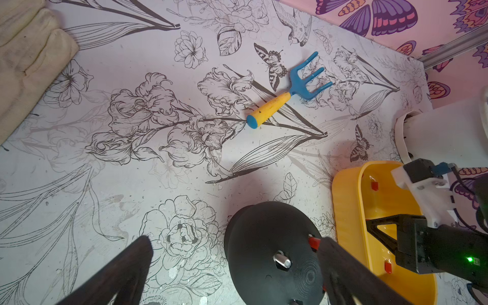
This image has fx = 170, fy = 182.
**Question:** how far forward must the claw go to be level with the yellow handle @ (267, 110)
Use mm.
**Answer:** roughly 231 millimeters

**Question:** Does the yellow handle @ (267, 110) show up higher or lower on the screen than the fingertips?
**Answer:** higher

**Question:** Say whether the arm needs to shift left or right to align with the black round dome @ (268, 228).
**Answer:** right

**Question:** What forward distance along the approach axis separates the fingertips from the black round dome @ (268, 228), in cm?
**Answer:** roughly 6.4 centimeters

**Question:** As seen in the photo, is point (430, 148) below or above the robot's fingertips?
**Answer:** above

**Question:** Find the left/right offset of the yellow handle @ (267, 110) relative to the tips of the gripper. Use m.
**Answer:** 0.054 meters to the right

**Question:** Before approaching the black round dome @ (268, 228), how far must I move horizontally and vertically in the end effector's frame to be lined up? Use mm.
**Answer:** 35 millimeters to the right, 63 millimeters down

